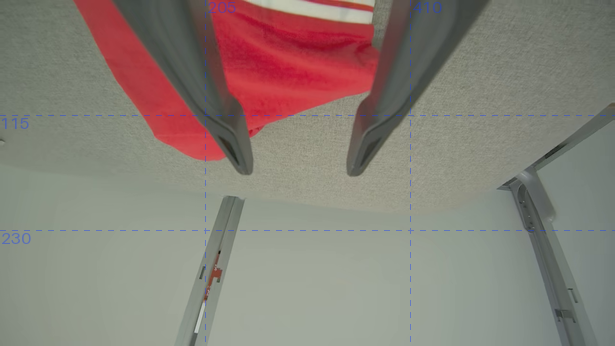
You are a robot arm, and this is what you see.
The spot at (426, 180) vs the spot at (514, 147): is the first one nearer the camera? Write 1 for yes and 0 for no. 0
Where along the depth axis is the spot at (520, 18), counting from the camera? approx. 0.161 m
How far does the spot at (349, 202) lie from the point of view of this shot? approx. 0.431 m
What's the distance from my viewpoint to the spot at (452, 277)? approx. 0.685 m
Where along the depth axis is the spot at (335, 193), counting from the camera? approx. 0.398 m
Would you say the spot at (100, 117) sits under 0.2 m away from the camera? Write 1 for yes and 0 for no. 0
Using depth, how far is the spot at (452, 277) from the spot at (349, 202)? approx. 0.501 m
